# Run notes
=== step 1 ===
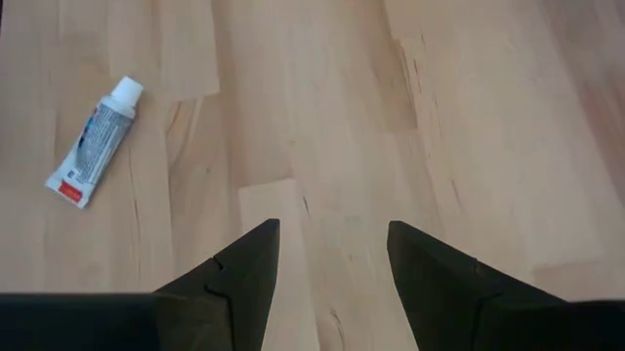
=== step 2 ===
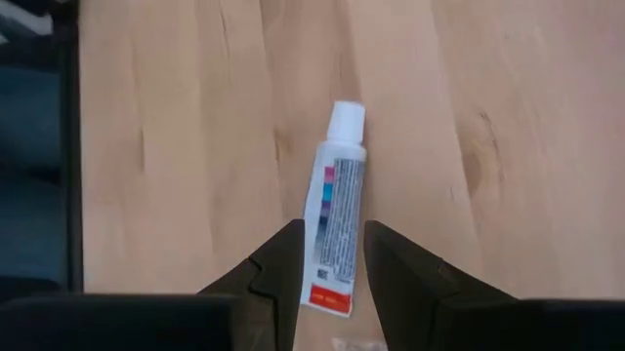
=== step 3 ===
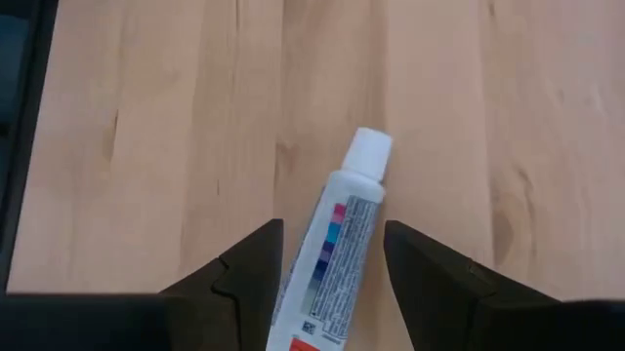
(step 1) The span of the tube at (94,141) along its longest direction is 10.1 cm.
